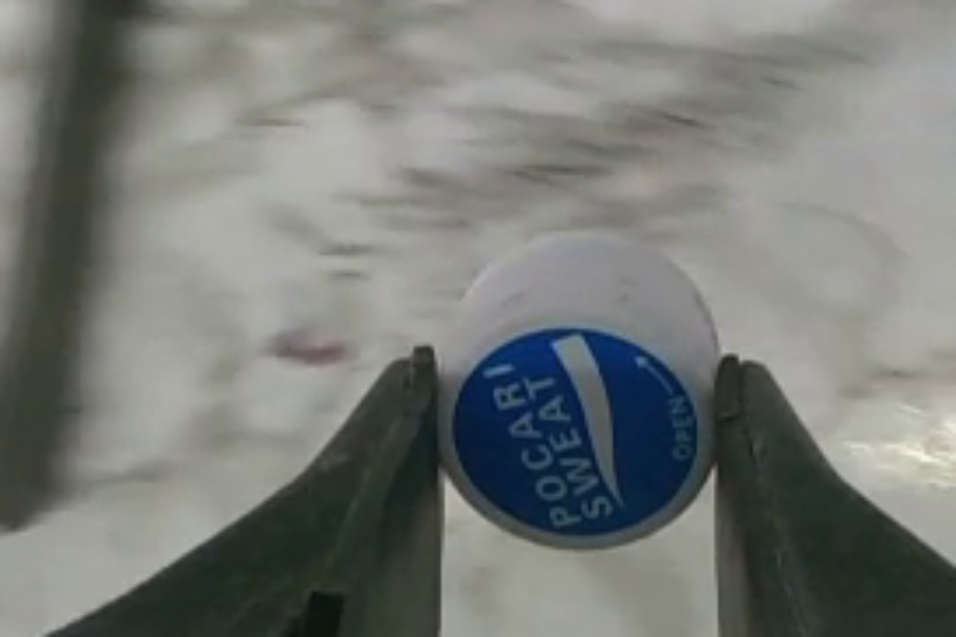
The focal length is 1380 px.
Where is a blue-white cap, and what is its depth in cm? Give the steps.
Position in the image: (583, 351)
Opposite edges: (579, 236), (579, 544)
Size in pixels = 544 - 236 = 308 px
True size ≈ 3.1 cm
Depth = focal length * true size / size in pixels = 1380 * 3.1 / 308 = 13.9 cm
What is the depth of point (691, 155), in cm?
32.1
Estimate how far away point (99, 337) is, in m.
0.405
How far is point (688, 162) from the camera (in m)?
0.321
